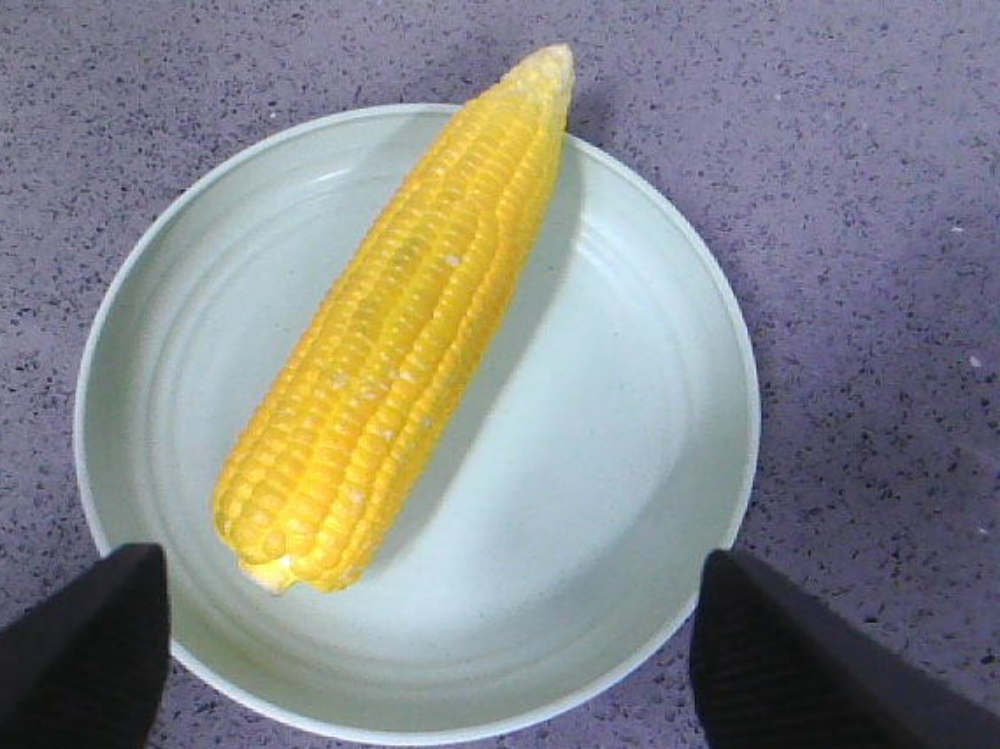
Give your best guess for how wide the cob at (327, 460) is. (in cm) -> roughly 4.5 centimeters
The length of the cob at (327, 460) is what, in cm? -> I make the cob at (327, 460) about 18.4 centimeters.
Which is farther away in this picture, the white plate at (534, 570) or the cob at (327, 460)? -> That's the white plate.
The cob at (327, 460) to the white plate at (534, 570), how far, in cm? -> I'd say 7.5 centimeters.
